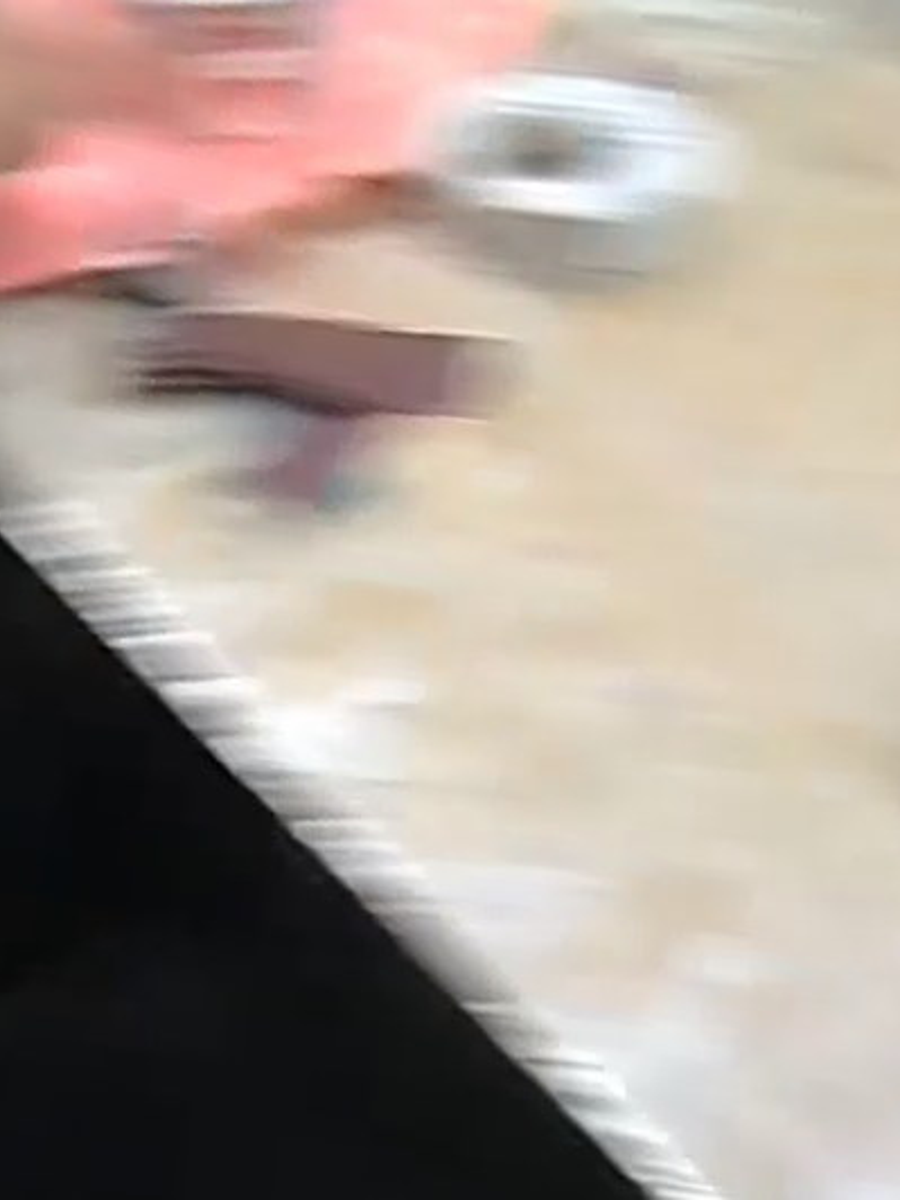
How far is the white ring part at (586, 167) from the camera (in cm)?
73.9
